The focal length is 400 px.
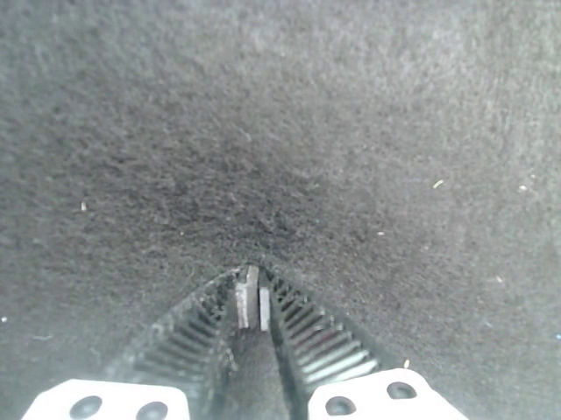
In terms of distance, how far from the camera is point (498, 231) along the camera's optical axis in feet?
0.35

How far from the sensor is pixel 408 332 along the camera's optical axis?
11.6cm

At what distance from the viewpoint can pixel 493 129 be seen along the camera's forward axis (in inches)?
3.94

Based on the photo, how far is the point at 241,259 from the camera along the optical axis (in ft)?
0.38

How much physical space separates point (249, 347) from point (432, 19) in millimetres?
104

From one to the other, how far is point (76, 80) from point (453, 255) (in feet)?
0.35

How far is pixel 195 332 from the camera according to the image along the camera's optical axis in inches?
3.92

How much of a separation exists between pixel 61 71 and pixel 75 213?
3.7 cm

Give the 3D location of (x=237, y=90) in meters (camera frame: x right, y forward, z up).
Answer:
(-0.010, 0.102, 0.029)

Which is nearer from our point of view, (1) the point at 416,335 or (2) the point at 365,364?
(2) the point at 365,364

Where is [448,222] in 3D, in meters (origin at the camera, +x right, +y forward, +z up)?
(0.046, 0.107, -0.005)

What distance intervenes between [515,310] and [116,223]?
116mm

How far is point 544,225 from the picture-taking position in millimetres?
107

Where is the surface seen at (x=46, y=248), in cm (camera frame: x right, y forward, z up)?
(-6.5, 11.4, -1.3)

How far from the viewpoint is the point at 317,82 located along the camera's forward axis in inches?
3.94

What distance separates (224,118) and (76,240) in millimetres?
55

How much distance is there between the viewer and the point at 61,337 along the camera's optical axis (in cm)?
12.3

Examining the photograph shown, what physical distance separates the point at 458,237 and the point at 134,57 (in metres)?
0.10

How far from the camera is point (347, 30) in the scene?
0.308 feet
